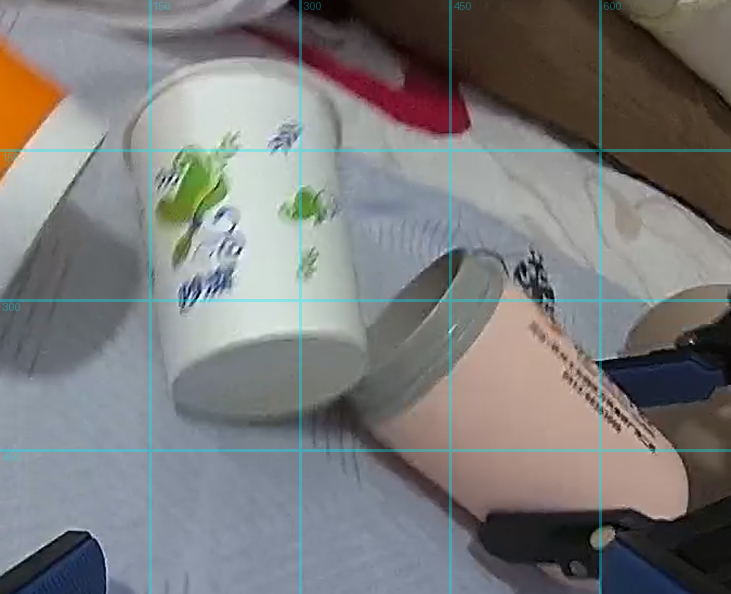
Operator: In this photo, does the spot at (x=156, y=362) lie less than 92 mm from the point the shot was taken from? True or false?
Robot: False
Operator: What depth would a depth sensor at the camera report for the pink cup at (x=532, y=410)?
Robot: 220 mm
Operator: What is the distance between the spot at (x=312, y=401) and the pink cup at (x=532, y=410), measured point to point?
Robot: 61 mm
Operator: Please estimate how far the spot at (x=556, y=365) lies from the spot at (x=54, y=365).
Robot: 137 mm
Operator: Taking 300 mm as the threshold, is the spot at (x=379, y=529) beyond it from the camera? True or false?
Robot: False
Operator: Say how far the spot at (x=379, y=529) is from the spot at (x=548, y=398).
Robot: 63 mm
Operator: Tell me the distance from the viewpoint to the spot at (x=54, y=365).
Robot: 199 mm
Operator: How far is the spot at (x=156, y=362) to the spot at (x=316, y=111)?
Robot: 83 mm
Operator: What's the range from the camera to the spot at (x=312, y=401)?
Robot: 222 mm
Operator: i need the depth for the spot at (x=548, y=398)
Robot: 221 mm
